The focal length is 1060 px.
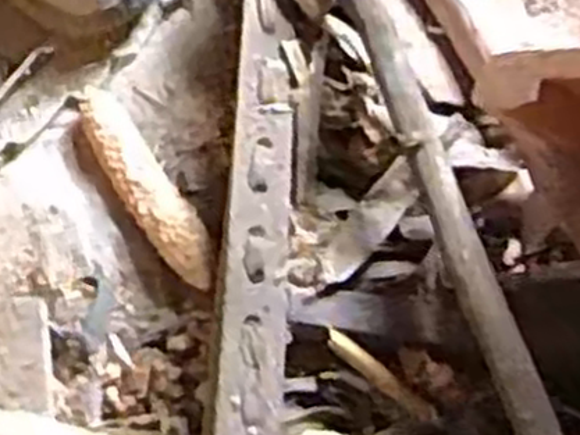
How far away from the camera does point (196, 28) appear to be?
62.6cm

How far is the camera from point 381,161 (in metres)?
0.543

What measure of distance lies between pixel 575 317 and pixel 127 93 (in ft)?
0.891

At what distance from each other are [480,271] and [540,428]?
0.070 metres

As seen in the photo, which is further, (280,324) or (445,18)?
(445,18)

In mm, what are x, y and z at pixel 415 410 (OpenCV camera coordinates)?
(55, 87, 494)

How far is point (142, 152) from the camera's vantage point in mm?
582

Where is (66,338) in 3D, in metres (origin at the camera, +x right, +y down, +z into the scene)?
(-0.113, 0.061, 0.527)

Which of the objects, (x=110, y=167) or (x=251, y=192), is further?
(x=110, y=167)

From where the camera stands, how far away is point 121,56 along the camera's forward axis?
0.618m

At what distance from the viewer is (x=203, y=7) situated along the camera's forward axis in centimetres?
62.6

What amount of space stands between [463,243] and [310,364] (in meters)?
0.095

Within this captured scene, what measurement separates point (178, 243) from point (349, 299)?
4.07 inches

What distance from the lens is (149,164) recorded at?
0.578 meters

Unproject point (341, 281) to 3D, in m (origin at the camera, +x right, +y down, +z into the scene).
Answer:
(0.023, 0.030, 0.505)

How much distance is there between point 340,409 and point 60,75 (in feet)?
0.835

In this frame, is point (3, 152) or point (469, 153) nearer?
point (469, 153)

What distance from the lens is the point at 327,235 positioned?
1.715 feet

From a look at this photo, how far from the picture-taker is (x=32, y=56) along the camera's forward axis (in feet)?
1.971

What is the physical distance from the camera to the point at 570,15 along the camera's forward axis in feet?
2.016

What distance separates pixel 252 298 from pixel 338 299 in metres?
0.041
